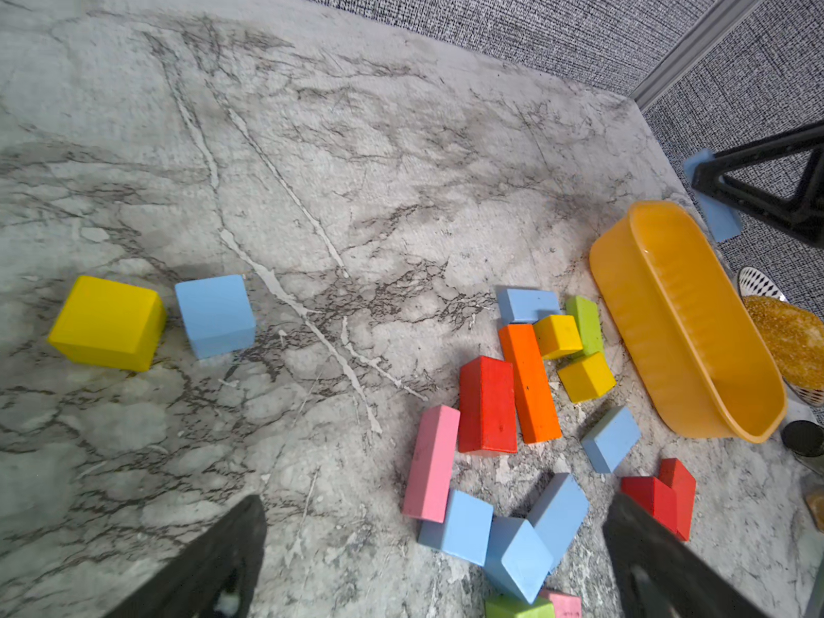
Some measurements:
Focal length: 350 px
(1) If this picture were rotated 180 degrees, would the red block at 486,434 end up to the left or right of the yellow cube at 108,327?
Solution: left
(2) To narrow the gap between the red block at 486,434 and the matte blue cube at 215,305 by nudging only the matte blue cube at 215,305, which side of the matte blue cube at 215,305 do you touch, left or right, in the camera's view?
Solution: left
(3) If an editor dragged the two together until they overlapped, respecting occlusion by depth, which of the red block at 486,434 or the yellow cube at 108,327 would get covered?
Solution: the red block
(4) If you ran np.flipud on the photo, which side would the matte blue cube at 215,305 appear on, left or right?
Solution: left
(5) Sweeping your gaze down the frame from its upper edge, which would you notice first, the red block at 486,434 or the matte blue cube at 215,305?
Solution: the matte blue cube
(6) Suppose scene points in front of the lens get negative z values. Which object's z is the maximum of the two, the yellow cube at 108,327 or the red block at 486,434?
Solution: the yellow cube
